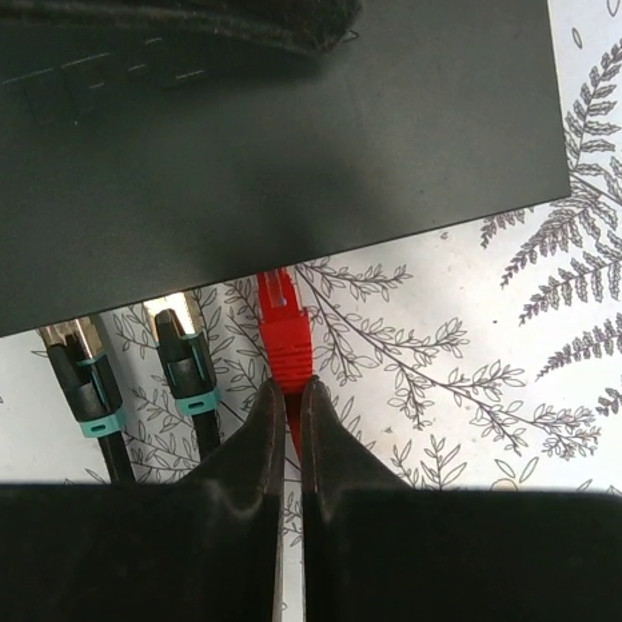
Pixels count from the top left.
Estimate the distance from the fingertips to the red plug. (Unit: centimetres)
2.4
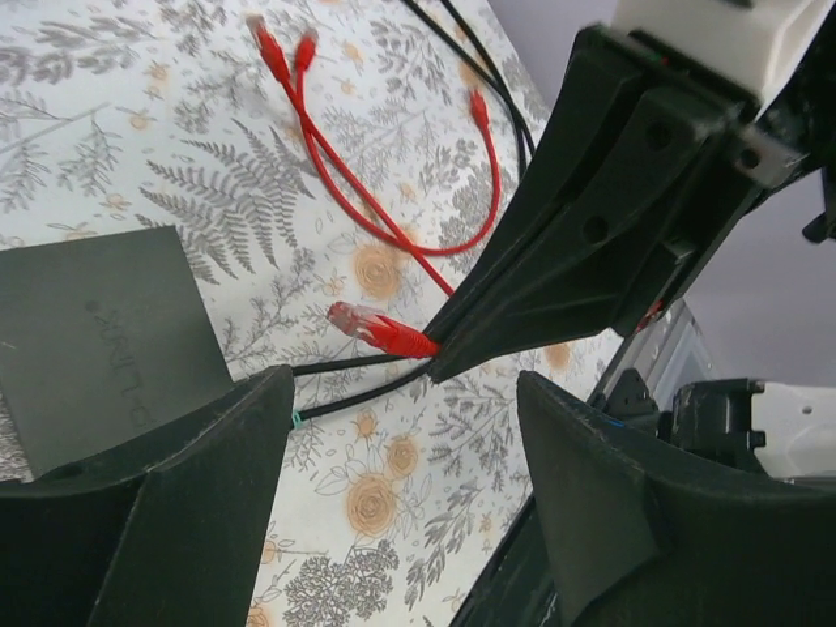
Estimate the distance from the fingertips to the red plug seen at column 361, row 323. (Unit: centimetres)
2.6
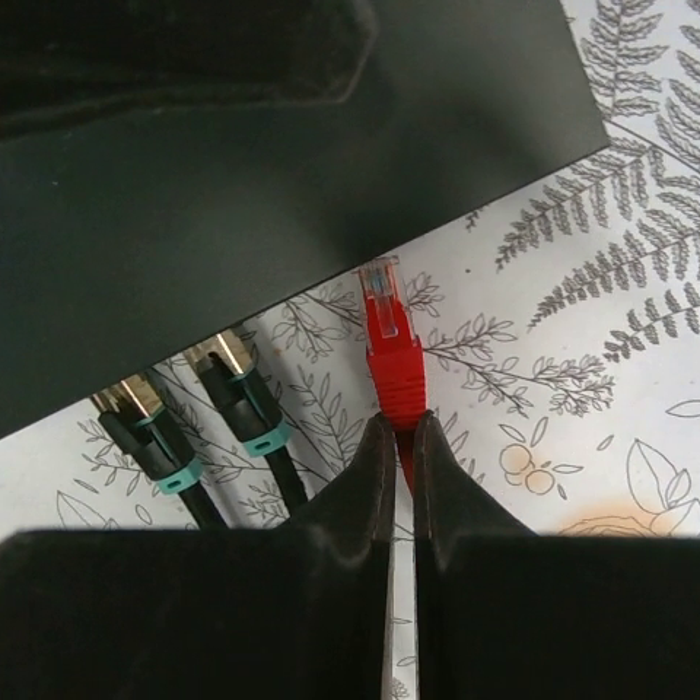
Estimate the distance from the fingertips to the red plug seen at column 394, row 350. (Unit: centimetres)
2.6
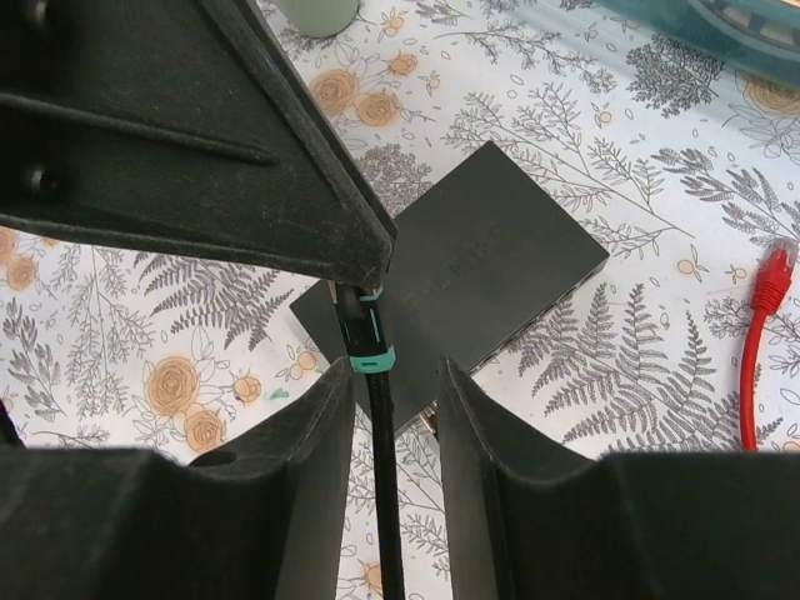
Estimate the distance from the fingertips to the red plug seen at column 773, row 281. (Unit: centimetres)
22.4
